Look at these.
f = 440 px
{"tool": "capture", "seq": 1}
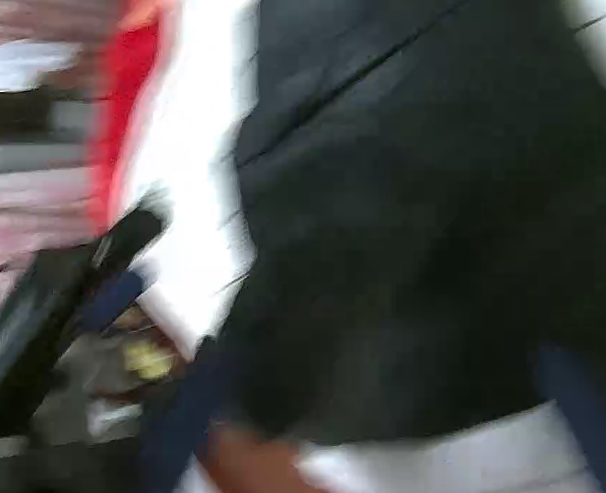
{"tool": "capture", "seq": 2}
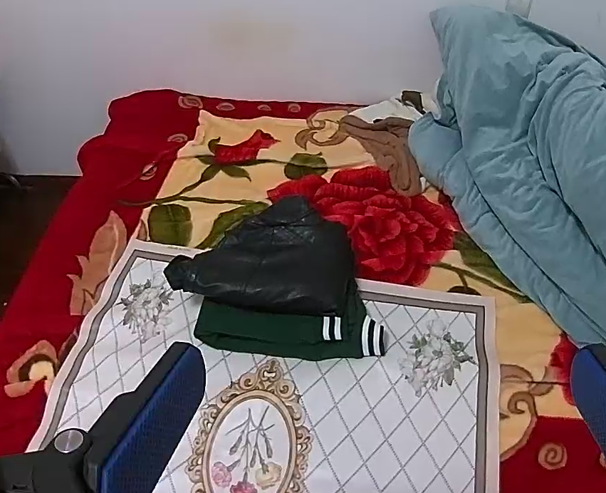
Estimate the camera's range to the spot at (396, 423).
The depth of the spot at (396, 423) is 0.829 meters.
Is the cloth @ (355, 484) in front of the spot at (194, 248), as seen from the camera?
yes
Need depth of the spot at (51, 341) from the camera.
The spot at (51, 341) lies at roughly 0.946 meters from the camera.
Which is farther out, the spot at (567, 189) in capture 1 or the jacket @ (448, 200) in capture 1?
Of the spot at (567, 189) in capture 1 and the jacket @ (448, 200) in capture 1, the one farther from the camera is the jacket @ (448, 200) in capture 1.
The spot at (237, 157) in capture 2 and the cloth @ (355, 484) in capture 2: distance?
The spot at (237, 157) in capture 2 and the cloth @ (355, 484) in capture 2 are 1.020 meters apart.
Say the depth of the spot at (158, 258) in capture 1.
The spot at (158, 258) in capture 1 has a depth from the camera of 0.539 meters.
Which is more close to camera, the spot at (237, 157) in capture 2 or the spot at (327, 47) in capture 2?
Looking at the spot at (237, 157) in capture 2 and the spot at (327, 47) in capture 2, the camera sits closer to the spot at (327, 47) in capture 2.
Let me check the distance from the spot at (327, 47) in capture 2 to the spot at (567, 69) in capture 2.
A straight line from the spot at (327, 47) in capture 2 to the spot at (567, 69) in capture 2 would be 0.692 meters long.
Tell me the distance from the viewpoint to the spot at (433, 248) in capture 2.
The spot at (433, 248) in capture 2 sits 1.121 meters from the camera.
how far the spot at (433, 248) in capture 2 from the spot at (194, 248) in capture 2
A string stretched from the spot at (433, 248) in capture 2 to the spot at (194, 248) in capture 2 would measure 0.636 meters.
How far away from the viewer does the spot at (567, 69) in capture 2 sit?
The spot at (567, 69) in capture 2 appears at a camera distance of 0.940 meters.
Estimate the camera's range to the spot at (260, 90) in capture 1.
The photo places the spot at (260, 90) in capture 1 at a depth of 0.330 meters.
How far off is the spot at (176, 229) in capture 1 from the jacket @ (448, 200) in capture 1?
The spot at (176, 229) in capture 1 lies at a distance from the jacket @ (448, 200) in capture 1 of about 0.347 meters.
